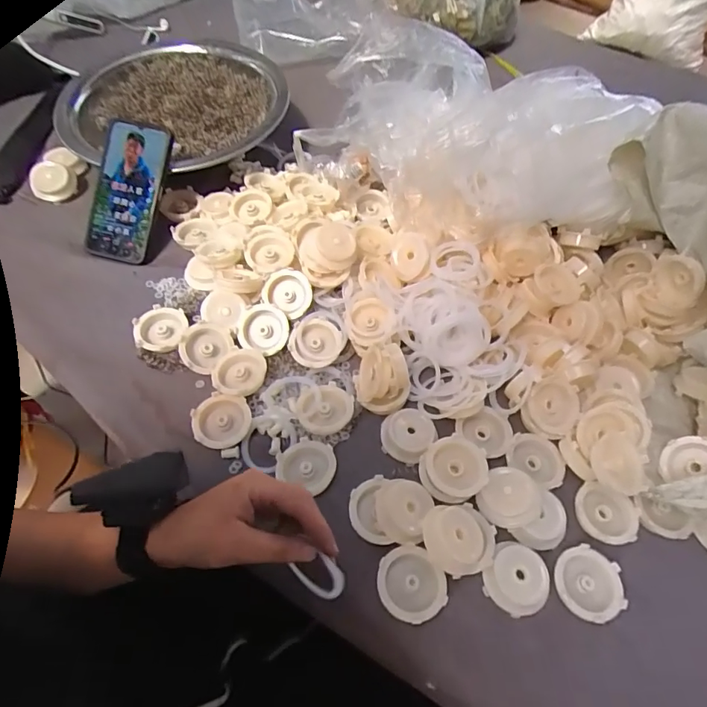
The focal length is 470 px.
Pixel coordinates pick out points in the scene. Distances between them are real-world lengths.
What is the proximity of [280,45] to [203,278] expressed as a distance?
587 millimetres

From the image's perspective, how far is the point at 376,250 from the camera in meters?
0.551

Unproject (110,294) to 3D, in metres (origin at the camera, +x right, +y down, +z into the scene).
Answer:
(-0.272, -0.066, 0.530)

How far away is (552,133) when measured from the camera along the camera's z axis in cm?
46.4

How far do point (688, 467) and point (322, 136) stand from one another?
0.522 meters

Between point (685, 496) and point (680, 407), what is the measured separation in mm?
131

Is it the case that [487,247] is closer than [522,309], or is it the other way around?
[522,309]

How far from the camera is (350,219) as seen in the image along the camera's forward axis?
61.2 cm

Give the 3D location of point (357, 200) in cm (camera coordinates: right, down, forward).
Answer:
(0.5, -20.2, 62.8)

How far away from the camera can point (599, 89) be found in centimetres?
59.2

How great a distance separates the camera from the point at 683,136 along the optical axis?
0.523 metres

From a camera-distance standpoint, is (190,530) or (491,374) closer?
(190,530)

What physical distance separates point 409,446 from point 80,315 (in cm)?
37.8

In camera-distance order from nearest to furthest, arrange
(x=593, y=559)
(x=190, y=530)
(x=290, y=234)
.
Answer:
(x=190, y=530) < (x=593, y=559) < (x=290, y=234)

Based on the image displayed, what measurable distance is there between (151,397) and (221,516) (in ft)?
0.704

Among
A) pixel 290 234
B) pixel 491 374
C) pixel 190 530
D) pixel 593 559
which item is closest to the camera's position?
pixel 190 530

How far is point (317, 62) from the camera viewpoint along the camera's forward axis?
0.873m

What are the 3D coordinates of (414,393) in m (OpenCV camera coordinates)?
(0.060, 0.039, 0.468)

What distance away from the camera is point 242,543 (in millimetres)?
310

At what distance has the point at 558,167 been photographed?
50.2cm

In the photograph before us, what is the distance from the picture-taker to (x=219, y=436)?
0.448 m

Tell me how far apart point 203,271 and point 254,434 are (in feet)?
0.657
